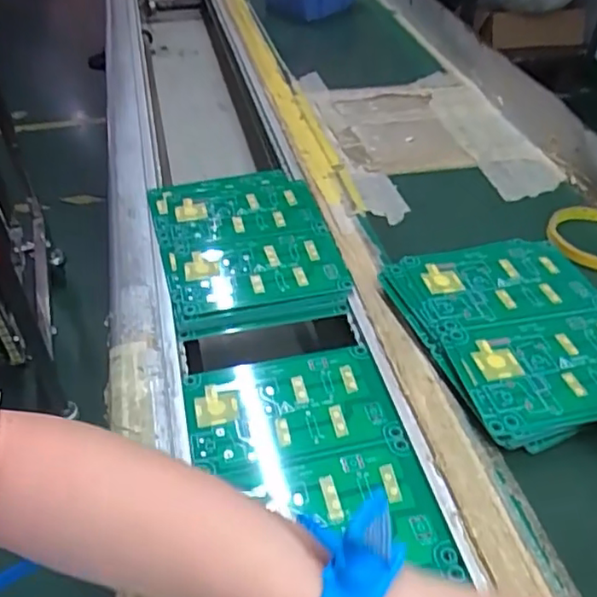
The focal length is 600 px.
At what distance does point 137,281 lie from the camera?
0.488 metres

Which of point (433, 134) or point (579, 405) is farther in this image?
point (433, 134)

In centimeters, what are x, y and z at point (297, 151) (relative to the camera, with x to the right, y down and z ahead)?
(-0.1, -16.0, 65.2)

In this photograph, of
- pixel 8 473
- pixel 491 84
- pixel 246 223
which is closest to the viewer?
pixel 8 473

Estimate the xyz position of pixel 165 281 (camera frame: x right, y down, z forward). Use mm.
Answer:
(-108, -14, 490)

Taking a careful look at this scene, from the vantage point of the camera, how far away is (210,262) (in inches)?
19.75

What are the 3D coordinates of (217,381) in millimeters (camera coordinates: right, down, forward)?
(-57, 59, 423)

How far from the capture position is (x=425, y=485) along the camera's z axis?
0.364 m

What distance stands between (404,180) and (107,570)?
1.510 feet

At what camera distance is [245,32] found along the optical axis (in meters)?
1.036

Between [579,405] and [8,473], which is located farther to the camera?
[579,405]

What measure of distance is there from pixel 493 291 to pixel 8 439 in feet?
1.104

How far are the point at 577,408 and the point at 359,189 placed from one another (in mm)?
302

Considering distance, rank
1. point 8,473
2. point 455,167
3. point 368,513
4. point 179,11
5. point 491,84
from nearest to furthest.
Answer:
1. point 368,513
2. point 8,473
3. point 455,167
4. point 491,84
5. point 179,11

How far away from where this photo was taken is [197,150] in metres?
1.076

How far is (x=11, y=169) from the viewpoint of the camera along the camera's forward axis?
60.94 inches

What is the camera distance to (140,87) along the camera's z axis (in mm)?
999

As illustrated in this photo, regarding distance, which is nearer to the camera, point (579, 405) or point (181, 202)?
point (579, 405)

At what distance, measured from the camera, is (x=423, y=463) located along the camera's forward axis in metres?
0.371

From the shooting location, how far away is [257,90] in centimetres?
86.0

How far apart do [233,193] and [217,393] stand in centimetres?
24.1

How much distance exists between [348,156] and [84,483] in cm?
47.0

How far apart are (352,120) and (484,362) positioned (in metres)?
0.416
